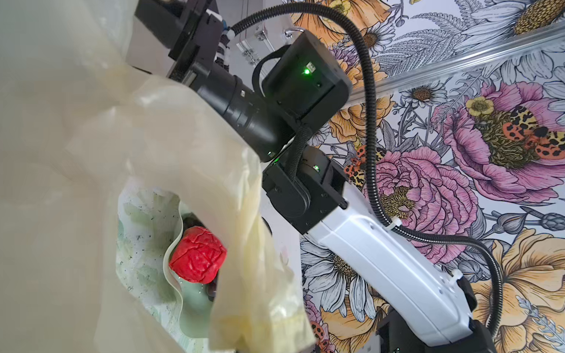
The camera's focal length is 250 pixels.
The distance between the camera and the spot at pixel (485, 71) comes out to 779 mm.
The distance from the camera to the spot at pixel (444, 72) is 815 mm.
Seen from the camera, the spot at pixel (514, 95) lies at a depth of 737 mm.
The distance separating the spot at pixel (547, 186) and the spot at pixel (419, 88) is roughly 404 mm.
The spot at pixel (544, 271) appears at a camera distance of 638 mm.
